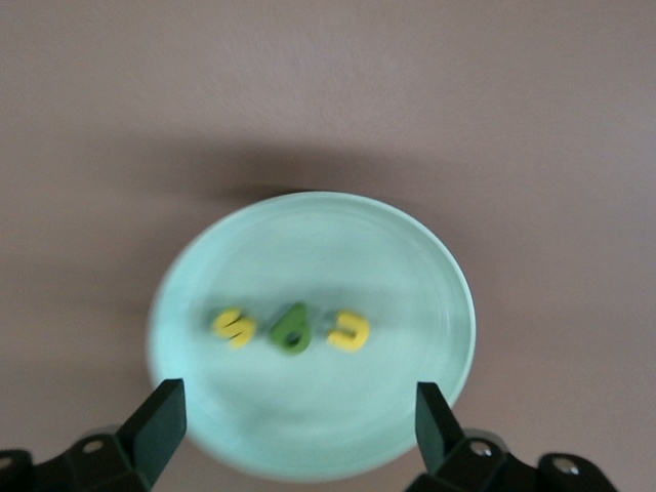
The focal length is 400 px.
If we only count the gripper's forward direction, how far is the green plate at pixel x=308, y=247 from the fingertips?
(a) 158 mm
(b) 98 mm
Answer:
(b)
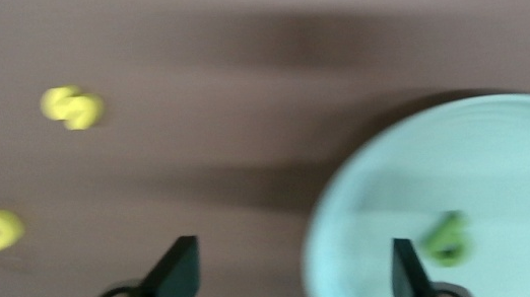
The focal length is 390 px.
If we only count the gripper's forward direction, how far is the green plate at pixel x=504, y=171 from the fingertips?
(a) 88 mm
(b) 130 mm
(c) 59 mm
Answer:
(c)
